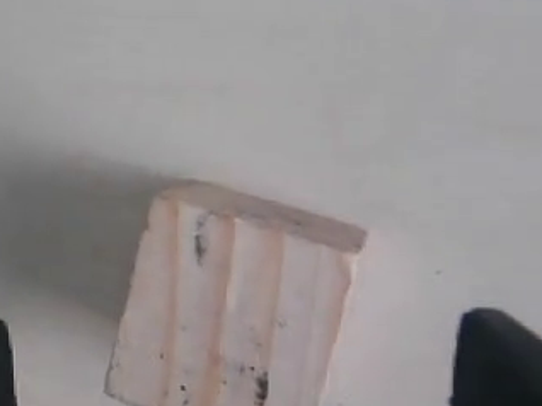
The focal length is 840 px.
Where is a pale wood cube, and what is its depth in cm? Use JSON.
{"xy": [229, 333], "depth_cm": 19.0}
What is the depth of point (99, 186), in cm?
25.2
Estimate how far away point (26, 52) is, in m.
0.258
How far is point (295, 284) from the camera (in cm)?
18.7
